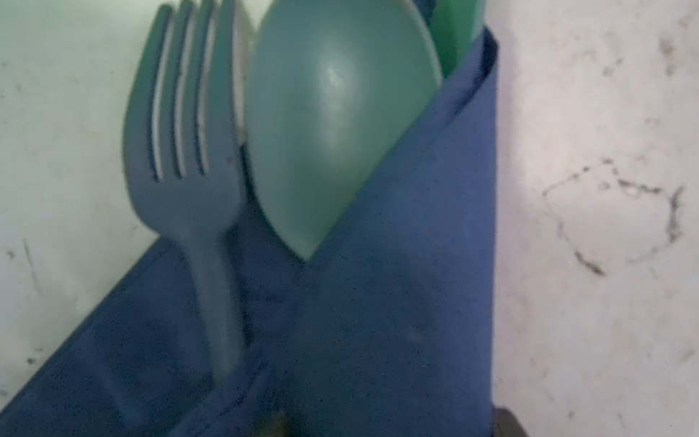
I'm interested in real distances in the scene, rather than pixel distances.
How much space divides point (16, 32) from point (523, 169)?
11.7 cm

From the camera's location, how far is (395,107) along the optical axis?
0.081 m

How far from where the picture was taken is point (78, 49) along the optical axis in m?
0.110

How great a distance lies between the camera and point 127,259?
0.113 m

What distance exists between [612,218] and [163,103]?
89mm

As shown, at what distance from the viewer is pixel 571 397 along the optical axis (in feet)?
0.318

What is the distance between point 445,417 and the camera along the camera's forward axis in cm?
8.4

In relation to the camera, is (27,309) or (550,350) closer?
(550,350)

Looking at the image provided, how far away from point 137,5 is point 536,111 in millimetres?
88

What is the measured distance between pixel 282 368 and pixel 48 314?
6.1 cm

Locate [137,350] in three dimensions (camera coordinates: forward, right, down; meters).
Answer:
(0.111, -0.045, 0.026)

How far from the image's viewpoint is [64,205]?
0.115 metres

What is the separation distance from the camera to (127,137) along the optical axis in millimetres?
96

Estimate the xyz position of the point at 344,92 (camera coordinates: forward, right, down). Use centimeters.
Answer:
(8.2, -0.1, -2.0)

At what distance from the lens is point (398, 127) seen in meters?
0.081

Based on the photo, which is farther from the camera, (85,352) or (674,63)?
(85,352)

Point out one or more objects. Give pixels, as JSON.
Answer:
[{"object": "paper napkin", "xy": [390, 302]}]
